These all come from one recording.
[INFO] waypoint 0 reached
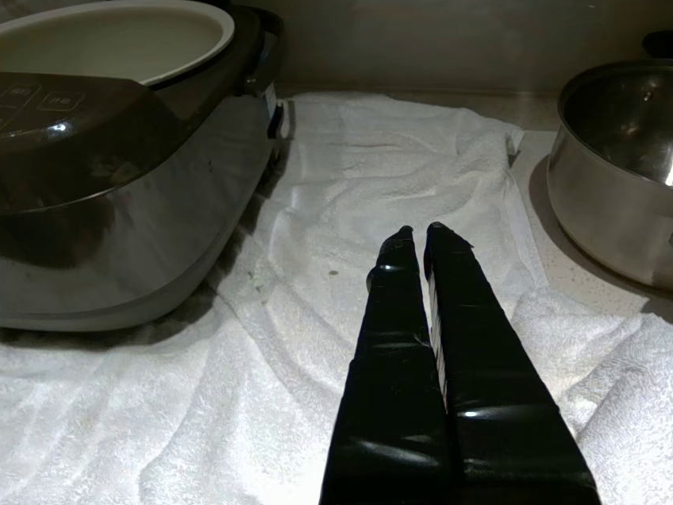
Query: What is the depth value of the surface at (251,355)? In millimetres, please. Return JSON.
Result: {"result_mm": 404}
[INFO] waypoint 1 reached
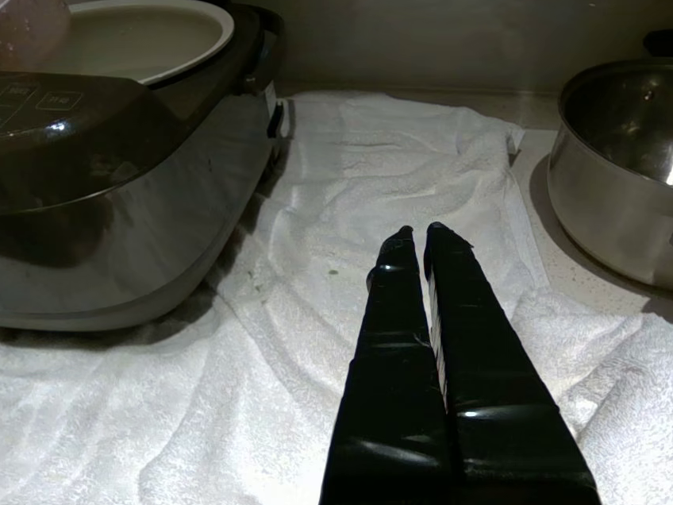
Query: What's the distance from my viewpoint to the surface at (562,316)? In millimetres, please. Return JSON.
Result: {"result_mm": 364}
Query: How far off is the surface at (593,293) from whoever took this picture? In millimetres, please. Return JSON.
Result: {"result_mm": 450}
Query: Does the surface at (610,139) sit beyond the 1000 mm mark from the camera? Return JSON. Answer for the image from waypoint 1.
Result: {"result": false}
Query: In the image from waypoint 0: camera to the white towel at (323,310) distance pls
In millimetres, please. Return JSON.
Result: {"result_mm": 434}
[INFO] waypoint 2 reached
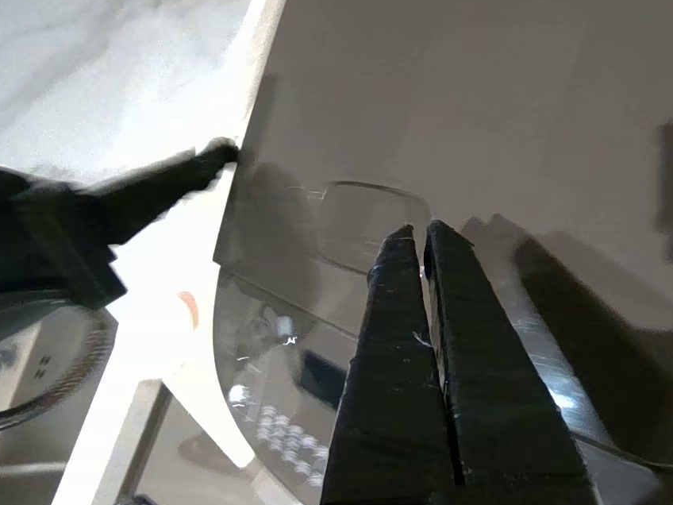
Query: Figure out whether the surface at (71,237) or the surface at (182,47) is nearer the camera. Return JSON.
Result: {"result": "surface at (71,237)"}
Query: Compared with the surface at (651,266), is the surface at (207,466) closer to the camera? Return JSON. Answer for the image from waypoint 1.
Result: {"result": true}
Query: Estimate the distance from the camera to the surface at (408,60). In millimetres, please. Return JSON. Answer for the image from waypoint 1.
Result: {"result_mm": 672}
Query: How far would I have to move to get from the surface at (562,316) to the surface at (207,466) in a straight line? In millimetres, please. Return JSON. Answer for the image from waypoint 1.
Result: {"result_mm": 268}
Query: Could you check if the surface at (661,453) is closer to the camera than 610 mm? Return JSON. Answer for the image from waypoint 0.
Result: {"result": true}
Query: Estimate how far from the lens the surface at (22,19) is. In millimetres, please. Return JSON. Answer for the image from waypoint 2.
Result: {"result_mm": 609}
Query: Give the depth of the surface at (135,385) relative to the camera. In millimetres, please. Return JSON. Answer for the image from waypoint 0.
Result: {"result_mm": 394}
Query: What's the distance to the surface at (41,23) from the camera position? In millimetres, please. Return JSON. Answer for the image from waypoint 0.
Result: {"result_mm": 535}
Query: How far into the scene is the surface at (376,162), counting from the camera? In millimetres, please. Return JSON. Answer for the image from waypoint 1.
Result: {"result_mm": 584}
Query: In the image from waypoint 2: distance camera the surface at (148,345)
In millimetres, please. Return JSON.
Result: {"result_mm": 687}
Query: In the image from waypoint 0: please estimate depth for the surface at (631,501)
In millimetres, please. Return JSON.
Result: {"result_mm": 249}
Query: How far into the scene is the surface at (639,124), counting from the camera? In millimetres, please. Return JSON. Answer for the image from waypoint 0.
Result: {"result_mm": 533}
